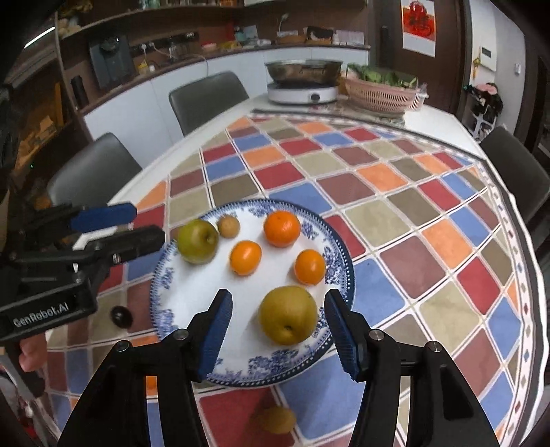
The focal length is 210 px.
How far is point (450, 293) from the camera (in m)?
0.172
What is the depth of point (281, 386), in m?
0.146
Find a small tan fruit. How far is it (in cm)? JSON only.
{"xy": [228, 224], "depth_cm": 23.8}
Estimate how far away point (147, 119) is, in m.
0.766
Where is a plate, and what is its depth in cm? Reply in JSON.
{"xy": [184, 289], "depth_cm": 21.1}
